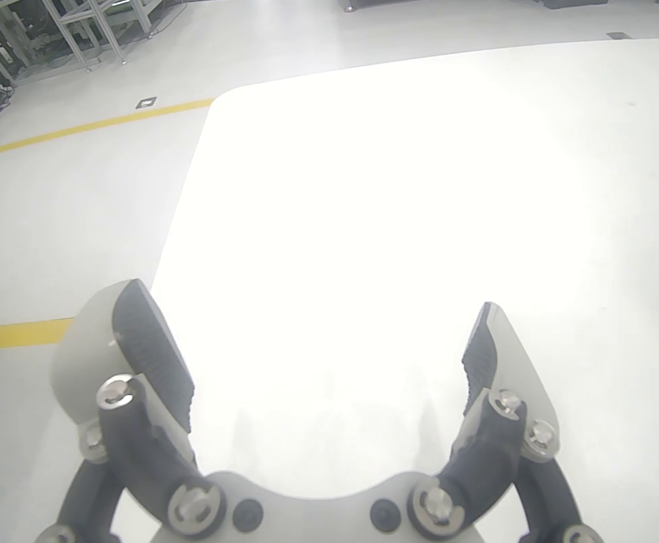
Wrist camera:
At what distance from the camera does point x=499, y=117 appear?
A. 37.8 cm
B. 11.5 cm
C. 20.9 cm
D. 6.4 cm
A
At what distance from the camera does point x=104, y=74 appear?
A. 277.2 cm
B. 529.5 cm
A
At what distance from the camera does point x=600, y=252 appear?
A. 41.4 cm
B. 113.0 cm
C. 68.4 cm
D. 25.1 cm
D
At what distance from the camera does point x=149, y=360 appear?
A. 9.3 cm
B. 16.0 cm
C. 5.4 cm
A
At what distance from the camera does point x=229, y=368 appear?
A. 232.6 cm
B. 49.5 cm
C. 22.8 cm
D. 107.3 cm
C
At what distance from the camera does point x=348, y=282 appear?
A. 26.3 cm
B. 15.6 cm
C. 44.2 cm
A
